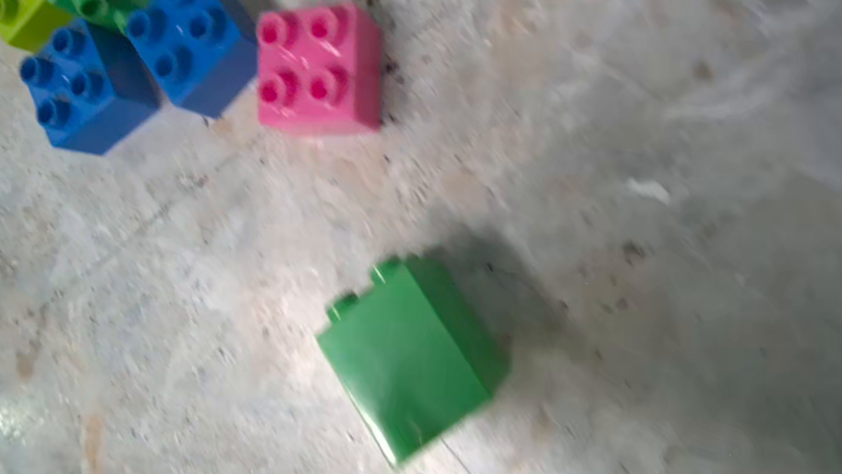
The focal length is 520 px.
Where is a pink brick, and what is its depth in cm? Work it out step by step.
Pixel: (316, 45)
Opposite edges: (258, 70), (379, 68)
Apparent size = √((379 − 258)² + (70 − 68)²) = 121 px
Real size ≈ 3.7 cm
Depth = focal length × real size / apparent size = 520 × 3.7 / 121 = 15.9 cm
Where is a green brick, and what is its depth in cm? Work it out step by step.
Pixel: (419, 362)
Opposite edges: (366, 292), (457, 421)
Apparent size = √((457 − 366)² + (421 − 292)²) = 158 px
Real size ≈ 3.8 cm
Depth = focal length × real size / apparent size = 520 × 3.8 / 158 = 12.5 cm
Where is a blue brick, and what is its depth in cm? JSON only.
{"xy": [86, 77], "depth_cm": 17.1}
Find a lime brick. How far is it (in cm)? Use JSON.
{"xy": [24, 17], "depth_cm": 18.1}
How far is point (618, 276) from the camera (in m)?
0.148
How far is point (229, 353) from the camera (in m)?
0.180
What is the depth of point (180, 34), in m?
0.167
